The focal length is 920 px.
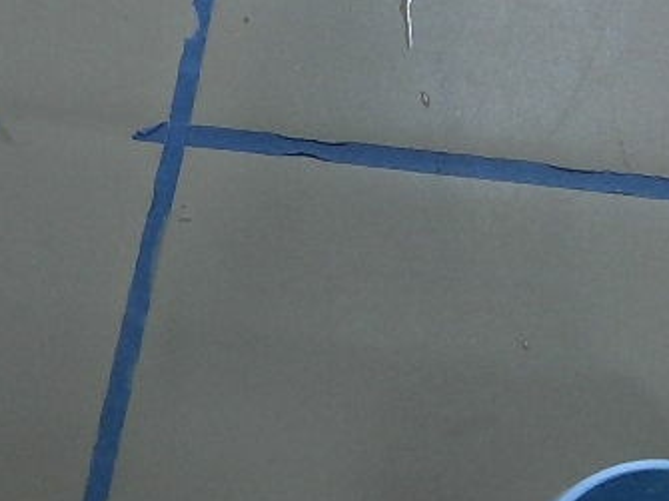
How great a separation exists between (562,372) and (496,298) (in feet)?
0.13

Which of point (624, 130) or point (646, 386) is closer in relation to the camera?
point (646, 386)

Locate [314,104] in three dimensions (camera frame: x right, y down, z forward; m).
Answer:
(-0.009, -0.063, 0.396)

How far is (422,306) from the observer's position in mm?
370

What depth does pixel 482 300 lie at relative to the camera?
0.37 meters

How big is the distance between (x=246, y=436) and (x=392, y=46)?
6.91 inches

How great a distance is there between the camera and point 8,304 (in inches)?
15.12

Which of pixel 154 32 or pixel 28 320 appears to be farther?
pixel 154 32

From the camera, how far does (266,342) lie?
371 millimetres

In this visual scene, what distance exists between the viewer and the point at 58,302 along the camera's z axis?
1.256 feet

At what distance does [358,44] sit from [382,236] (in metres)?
0.09

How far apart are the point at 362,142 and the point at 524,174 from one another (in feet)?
0.23

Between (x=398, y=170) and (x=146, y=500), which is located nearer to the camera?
(x=146, y=500)

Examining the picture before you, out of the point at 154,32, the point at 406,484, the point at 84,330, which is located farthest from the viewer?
the point at 154,32

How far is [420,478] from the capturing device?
1.159 feet

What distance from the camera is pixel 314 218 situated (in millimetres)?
383

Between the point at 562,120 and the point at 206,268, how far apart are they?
161 millimetres

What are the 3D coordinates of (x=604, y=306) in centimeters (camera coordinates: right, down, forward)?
(10.7, 2.2, 36.4)

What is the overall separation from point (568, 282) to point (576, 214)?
2.9 cm

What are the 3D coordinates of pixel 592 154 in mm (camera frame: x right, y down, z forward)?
(107, -40, 380)

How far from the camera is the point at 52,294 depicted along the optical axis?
15.10 inches

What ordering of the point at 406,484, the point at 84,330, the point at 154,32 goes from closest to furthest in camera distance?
the point at 406,484 → the point at 84,330 → the point at 154,32

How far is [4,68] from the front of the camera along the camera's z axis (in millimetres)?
412
